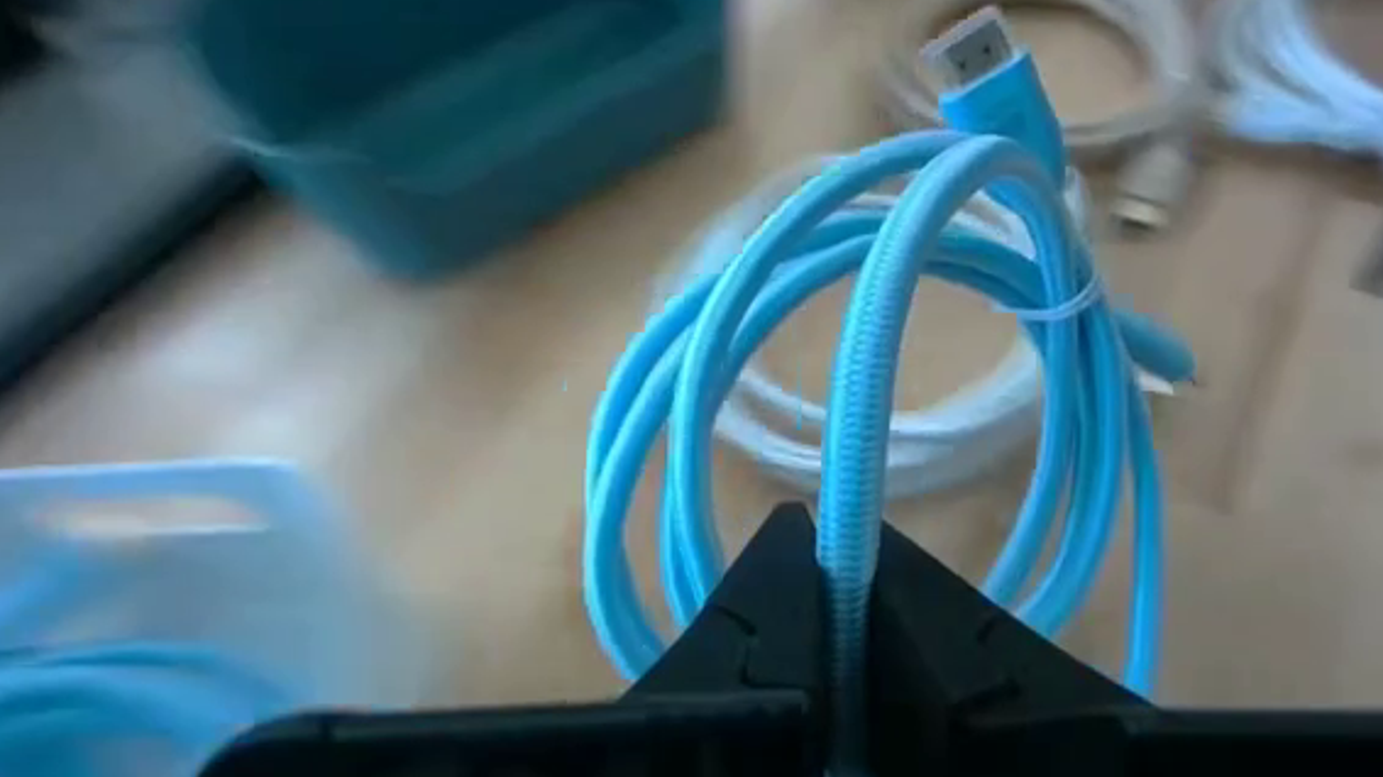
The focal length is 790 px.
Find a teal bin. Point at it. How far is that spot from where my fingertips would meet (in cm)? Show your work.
Where the fingertips would meet: at (842, 547), depth ≈ 11.0 cm
Teal bin: at (445, 91), depth ≈ 38.5 cm
Forward = object depth − fingertip depth = 38.5 − 11.0 = 27.5 cm
Right of the fingertips ≈ -16.8 cm
Down from the fingertips ≈ -17.4 cm
Total distance = √(forward² + right² + down²) = √(27.5² + (-16.8)² + (-17.4)²) = 36.6 cm
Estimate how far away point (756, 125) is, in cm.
35.7
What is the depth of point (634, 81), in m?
0.302
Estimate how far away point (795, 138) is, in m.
0.351
